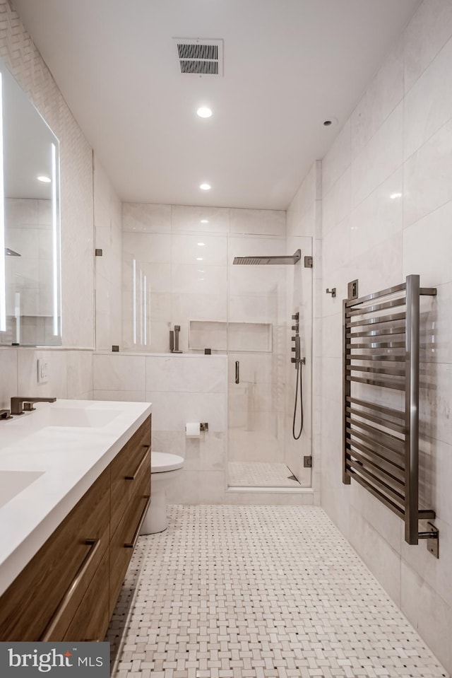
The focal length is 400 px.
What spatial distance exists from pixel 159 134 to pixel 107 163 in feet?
2.15

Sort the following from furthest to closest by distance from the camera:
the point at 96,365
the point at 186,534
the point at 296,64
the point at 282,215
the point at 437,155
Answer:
the point at 282,215
the point at 96,365
the point at 186,534
the point at 296,64
the point at 437,155

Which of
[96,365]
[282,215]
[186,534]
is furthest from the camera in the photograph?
[282,215]

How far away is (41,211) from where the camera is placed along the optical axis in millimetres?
1822

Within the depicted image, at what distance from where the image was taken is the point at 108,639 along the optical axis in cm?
156

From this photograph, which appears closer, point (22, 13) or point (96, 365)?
point (22, 13)

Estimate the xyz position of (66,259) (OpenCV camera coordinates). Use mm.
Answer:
(-947, -470, 2408)

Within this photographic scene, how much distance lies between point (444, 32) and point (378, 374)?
1.40 meters

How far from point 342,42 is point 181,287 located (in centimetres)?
185

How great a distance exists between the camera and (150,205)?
3.88 m

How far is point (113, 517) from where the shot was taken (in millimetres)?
1295

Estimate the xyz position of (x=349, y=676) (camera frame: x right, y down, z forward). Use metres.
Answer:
(0.43, 1.17, 1.40)

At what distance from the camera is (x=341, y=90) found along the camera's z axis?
2.23 meters

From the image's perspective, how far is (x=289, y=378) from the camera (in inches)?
124

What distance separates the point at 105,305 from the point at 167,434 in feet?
3.55

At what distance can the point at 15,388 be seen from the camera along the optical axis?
5.81ft

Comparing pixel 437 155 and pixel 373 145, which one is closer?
pixel 437 155

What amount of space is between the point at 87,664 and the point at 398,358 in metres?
1.41

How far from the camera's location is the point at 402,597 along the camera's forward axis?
1.76 m

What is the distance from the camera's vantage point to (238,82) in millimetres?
2162

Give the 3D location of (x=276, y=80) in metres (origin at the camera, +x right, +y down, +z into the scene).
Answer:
(0.27, -1.37, 2.15)

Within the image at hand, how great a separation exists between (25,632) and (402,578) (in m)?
1.65

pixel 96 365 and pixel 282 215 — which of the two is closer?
pixel 96 365
